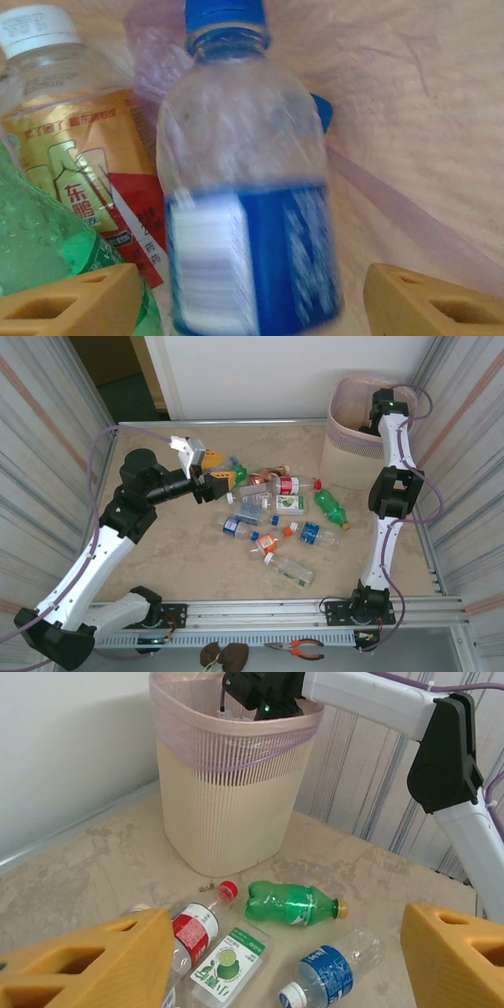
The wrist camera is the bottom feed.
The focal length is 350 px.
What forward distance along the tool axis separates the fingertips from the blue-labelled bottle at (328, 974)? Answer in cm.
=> ~21.7 centimeters.
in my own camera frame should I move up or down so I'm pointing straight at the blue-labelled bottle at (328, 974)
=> Down.
